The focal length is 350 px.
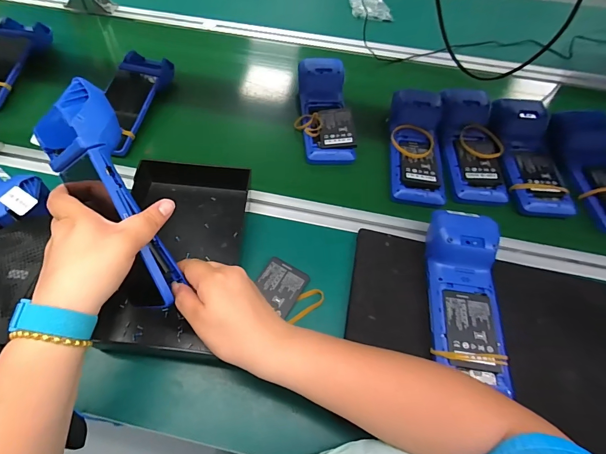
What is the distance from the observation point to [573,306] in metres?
0.491

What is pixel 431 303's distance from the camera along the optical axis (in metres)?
0.455

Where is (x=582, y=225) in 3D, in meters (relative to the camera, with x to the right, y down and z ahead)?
(0.446, -0.002, 0.615)

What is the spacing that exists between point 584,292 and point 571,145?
252mm

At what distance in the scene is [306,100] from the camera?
2.062 feet

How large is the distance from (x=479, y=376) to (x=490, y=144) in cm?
37.4

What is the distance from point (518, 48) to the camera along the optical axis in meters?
0.750

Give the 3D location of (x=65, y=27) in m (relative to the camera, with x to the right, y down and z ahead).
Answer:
(-0.529, -0.444, 0.723)

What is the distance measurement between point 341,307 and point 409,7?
2.192 ft

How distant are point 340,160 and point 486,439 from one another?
0.407m

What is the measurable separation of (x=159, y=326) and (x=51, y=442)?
0.165 m

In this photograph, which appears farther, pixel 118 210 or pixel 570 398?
pixel 570 398

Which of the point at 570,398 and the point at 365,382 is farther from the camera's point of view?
the point at 570,398

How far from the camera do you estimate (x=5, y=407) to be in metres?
0.224

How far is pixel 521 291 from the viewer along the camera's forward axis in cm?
50.1

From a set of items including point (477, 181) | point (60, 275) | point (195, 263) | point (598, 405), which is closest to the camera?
point (60, 275)

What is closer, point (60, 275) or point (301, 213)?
point (60, 275)

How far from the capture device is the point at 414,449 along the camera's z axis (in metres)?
0.312

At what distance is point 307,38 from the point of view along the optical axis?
0.741 meters

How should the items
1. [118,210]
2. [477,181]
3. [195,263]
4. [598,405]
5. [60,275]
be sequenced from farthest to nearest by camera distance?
[477,181], [598,405], [195,263], [118,210], [60,275]

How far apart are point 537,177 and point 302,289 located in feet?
1.350

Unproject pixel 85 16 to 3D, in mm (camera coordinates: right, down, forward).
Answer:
(-496, -481, 744)

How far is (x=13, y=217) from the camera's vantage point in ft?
1.280
